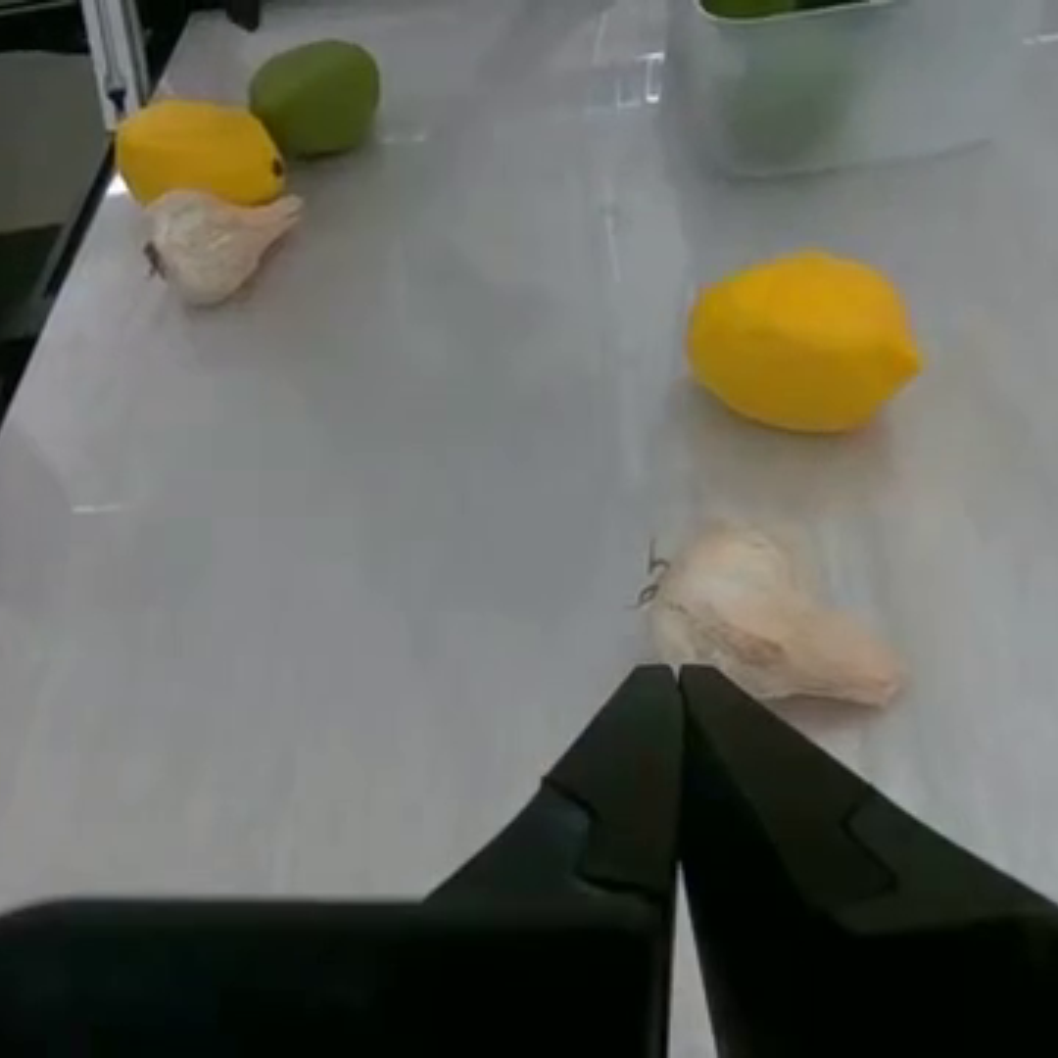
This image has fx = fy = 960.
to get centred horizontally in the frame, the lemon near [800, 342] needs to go left.
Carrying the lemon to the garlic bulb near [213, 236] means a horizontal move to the left in the frame.
